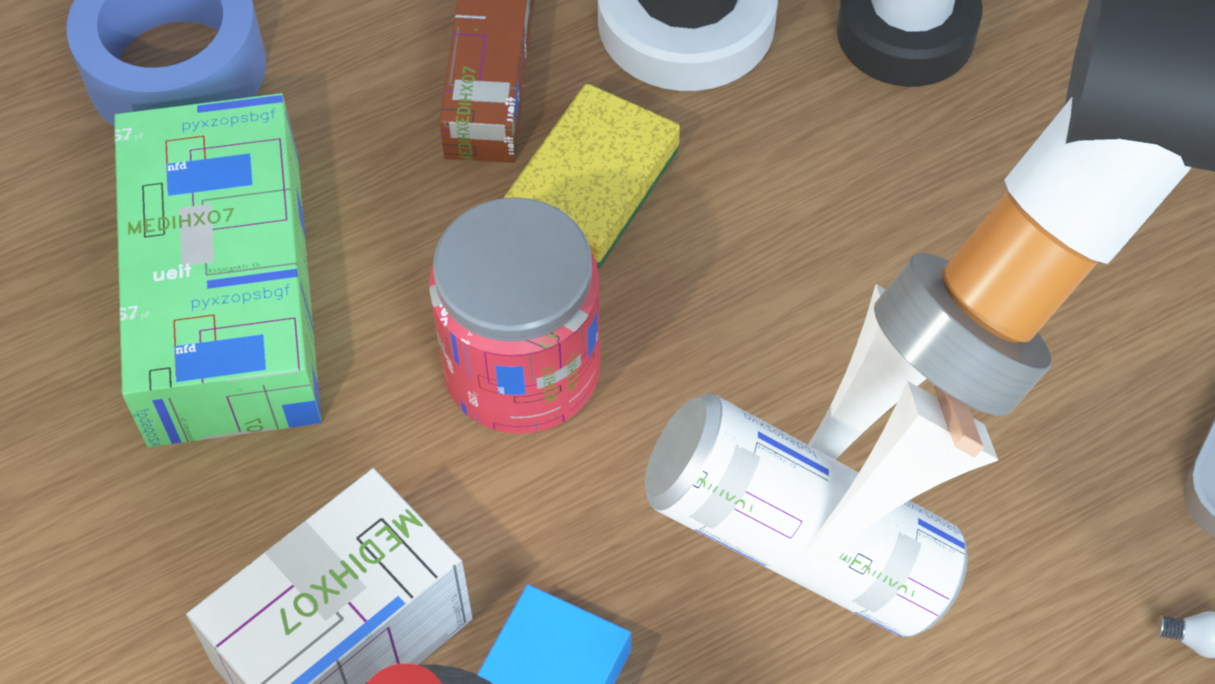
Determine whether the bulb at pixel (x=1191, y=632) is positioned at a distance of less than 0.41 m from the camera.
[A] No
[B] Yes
A

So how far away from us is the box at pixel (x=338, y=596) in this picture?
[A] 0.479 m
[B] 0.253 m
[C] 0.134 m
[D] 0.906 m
D

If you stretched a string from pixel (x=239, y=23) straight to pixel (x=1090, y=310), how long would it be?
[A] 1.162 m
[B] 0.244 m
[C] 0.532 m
C

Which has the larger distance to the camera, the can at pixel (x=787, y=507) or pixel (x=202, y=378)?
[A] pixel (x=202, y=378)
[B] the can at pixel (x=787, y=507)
A

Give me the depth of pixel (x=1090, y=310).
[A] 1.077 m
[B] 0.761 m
A

